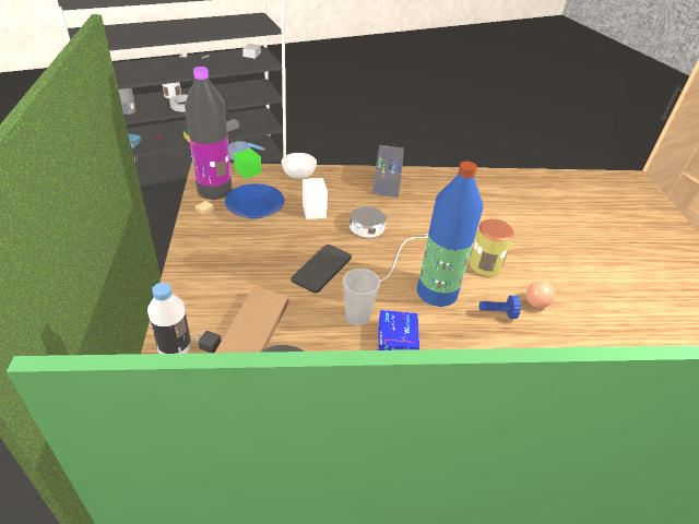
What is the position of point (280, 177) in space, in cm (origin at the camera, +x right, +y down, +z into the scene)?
(-18.3, -22.4, 143.5)

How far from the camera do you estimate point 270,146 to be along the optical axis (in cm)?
274.4

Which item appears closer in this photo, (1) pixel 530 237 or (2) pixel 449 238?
(2) pixel 449 238

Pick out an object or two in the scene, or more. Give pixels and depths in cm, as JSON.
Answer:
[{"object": "box", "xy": [255, 322], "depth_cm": 102.6}, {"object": "plug", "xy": [209, 341], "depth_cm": 98.0}, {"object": "bottle", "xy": [208, 138], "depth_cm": 123.0}, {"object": "can", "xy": [490, 247], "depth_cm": 114.1}]

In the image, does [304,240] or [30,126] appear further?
[304,240]

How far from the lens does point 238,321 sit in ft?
3.365

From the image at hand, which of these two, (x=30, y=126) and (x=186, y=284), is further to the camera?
(x=186, y=284)

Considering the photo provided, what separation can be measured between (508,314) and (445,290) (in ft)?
0.469

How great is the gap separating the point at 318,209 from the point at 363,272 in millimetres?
305

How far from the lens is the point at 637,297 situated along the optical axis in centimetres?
118.2

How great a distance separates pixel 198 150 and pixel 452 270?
0.646m

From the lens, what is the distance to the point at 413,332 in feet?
3.348

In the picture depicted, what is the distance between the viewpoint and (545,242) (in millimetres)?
1303

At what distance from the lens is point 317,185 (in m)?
1.287

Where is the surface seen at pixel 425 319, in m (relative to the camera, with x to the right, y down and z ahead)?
(0.153, 0.115, 1.092)

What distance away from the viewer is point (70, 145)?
41.02 inches

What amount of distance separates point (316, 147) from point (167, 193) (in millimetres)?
794

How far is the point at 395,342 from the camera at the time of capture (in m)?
1.000
